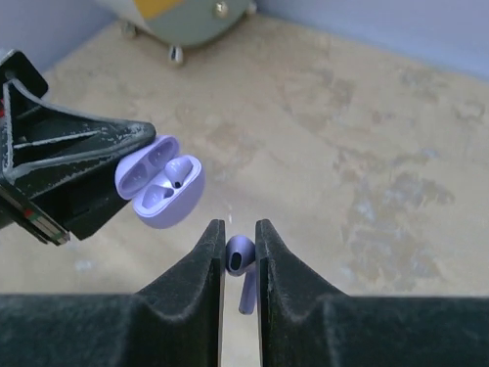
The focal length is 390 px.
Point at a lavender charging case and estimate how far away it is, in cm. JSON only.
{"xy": [162, 206], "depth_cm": 22.2}
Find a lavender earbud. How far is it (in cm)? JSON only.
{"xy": [177, 167], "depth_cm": 22.8}
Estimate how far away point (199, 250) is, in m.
0.110
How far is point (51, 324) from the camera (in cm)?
3.3
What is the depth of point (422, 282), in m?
0.342
